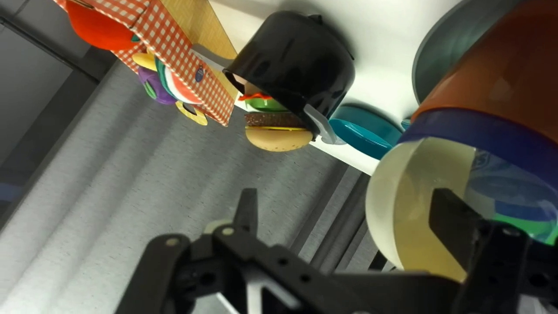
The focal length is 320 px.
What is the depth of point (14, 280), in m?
1.376
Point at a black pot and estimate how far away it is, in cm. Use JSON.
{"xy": [293, 60], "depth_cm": 27.7}
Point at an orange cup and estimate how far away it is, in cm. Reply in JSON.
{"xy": [500, 83], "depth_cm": 13.8}
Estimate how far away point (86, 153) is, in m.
1.444
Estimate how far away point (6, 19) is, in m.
1.850
